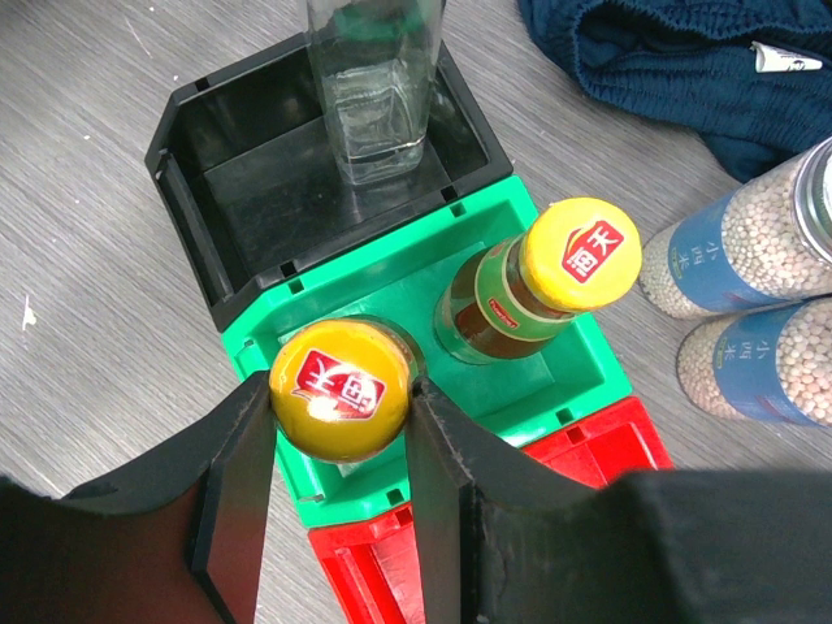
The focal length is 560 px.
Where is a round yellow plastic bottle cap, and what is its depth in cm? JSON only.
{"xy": [338, 380], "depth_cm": 12.4}
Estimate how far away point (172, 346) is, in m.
0.361
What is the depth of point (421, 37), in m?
0.222
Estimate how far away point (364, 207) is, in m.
0.361
